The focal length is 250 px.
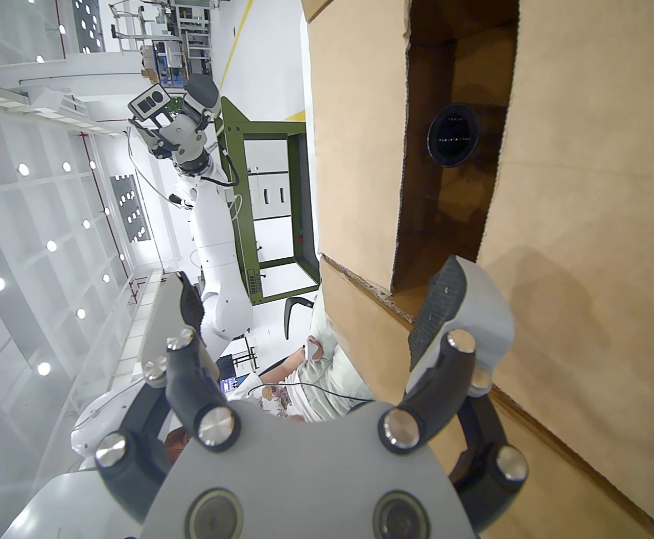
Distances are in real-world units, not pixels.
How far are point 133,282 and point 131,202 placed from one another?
205.9 cm

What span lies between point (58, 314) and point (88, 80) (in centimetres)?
423.0

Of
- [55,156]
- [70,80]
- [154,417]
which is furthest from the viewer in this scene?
[55,156]

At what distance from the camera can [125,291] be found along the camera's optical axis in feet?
19.94

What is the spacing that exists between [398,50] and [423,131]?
0.361 ft

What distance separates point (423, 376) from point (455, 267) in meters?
0.04

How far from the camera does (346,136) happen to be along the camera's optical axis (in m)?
0.19

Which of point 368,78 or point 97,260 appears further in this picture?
point 97,260

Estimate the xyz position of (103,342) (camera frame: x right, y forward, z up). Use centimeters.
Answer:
(-446.0, 488.1, -172.3)

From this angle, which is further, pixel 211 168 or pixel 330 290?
pixel 211 168

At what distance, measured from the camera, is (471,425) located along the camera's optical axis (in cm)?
7.3

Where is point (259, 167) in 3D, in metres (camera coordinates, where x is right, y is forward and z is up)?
(-0.436, 1.824, 0.697)

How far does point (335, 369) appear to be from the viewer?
0.78 metres

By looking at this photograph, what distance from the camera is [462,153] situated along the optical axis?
0.617 ft

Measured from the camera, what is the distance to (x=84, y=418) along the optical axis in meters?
0.37

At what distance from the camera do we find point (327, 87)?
0.20 metres

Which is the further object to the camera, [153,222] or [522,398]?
[153,222]

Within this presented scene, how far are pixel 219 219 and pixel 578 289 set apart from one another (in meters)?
0.54

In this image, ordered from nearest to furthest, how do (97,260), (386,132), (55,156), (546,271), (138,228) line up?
(546,271) < (386,132) < (55,156) < (97,260) < (138,228)

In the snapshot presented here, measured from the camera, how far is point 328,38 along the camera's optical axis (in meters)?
0.18

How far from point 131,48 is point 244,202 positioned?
615.9 centimetres

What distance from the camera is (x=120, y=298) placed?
585.6 cm

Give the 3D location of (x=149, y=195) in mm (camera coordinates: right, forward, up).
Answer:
(-4002, 5715, 1546)
